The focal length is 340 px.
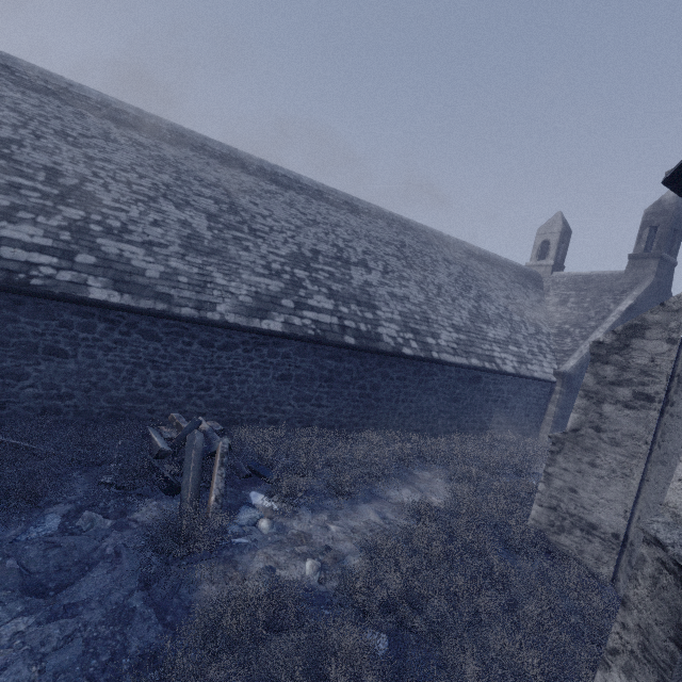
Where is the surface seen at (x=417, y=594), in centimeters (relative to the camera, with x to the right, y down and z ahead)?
(99, 329, 444)

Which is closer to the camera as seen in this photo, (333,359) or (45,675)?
(45,675)

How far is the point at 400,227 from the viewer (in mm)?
16547

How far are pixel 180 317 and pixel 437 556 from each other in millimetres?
6541

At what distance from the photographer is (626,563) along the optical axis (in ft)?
18.6

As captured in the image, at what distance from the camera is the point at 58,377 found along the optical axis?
6750mm

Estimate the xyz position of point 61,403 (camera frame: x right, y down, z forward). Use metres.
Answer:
(-5.61, 1.25, 6.84)

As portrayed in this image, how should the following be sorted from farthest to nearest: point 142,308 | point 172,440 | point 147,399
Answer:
point 147,399 > point 142,308 > point 172,440

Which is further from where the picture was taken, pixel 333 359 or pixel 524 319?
pixel 524 319

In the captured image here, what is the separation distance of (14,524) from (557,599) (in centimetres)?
752

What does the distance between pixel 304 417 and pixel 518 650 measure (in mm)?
6409

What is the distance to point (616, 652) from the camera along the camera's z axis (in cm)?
326

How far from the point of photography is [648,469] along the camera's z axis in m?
5.70

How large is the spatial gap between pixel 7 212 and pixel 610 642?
37.8ft

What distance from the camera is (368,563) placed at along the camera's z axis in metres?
4.86

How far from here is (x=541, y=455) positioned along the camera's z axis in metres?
11.8

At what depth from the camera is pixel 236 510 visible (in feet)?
18.5

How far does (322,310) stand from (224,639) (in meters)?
7.43

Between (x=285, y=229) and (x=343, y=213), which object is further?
(x=343, y=213)

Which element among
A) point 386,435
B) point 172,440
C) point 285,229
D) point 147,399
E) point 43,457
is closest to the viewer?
point 43,457

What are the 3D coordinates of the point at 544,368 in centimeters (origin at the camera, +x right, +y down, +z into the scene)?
(838, 112, 1407)

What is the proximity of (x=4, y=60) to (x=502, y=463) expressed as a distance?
1871cm

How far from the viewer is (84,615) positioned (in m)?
3.48
